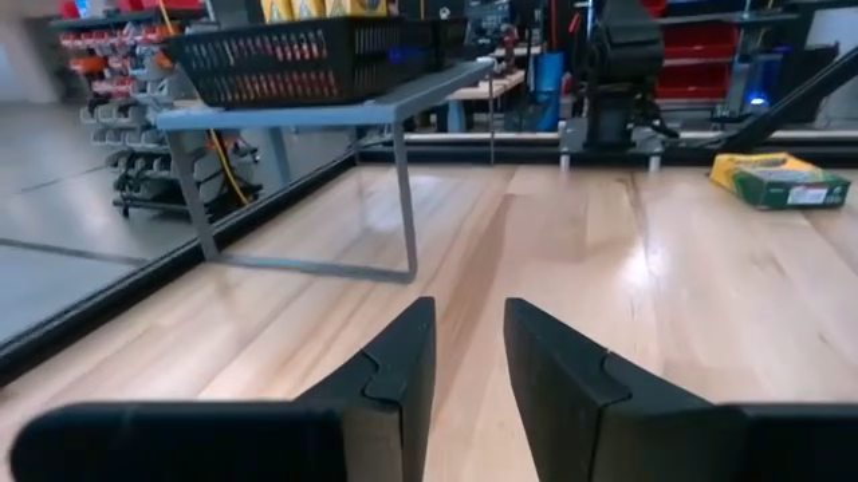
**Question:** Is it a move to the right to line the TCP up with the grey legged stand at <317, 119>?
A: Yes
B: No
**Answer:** B

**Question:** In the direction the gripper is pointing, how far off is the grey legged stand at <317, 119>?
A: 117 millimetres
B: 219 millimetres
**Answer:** B

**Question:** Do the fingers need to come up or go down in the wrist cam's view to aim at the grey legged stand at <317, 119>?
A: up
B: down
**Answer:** A

